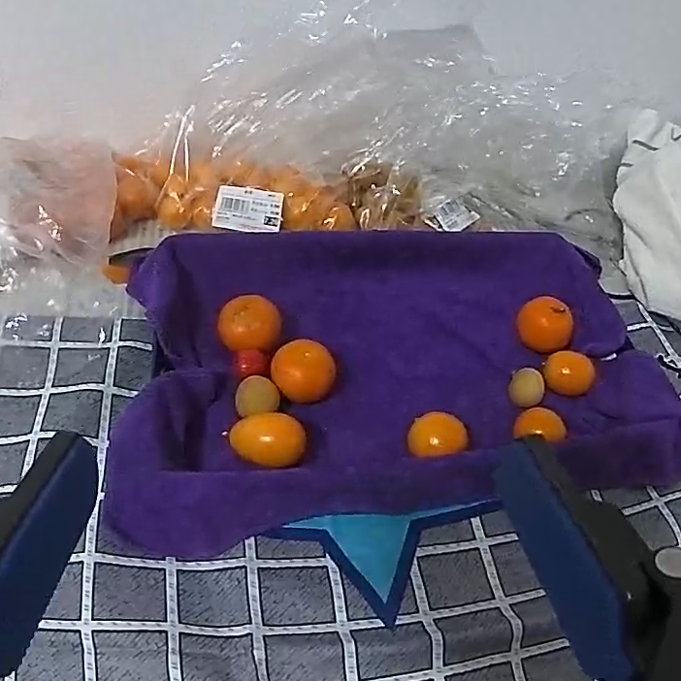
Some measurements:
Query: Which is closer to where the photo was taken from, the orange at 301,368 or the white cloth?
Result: the orange
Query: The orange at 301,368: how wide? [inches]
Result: approximately 1.6 inches
